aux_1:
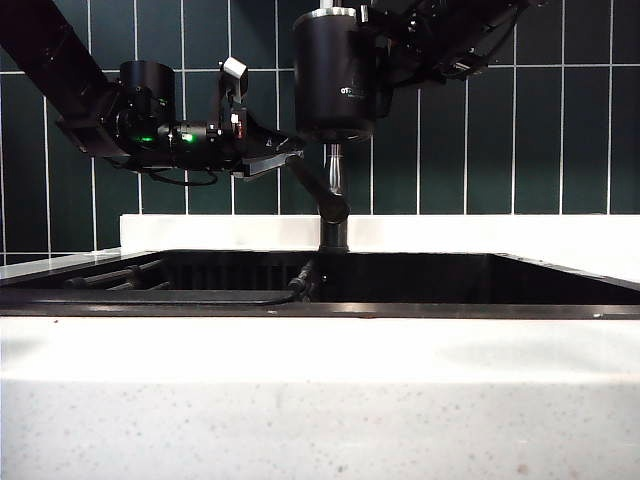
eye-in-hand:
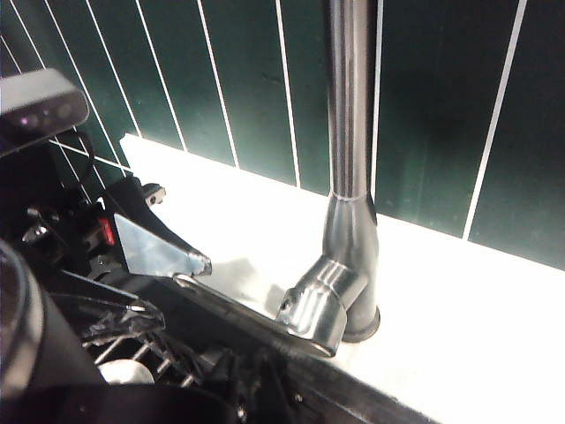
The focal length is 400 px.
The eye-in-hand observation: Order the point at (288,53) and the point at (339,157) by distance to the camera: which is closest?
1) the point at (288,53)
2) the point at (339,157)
2
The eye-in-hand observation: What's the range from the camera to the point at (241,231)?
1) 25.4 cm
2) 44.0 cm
2
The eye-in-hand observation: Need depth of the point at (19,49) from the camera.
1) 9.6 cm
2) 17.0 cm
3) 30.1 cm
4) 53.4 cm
4
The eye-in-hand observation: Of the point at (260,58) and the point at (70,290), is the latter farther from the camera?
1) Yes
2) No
2
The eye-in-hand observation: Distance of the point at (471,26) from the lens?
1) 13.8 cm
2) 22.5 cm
2
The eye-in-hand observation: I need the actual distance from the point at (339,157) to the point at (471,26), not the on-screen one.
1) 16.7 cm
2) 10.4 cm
2
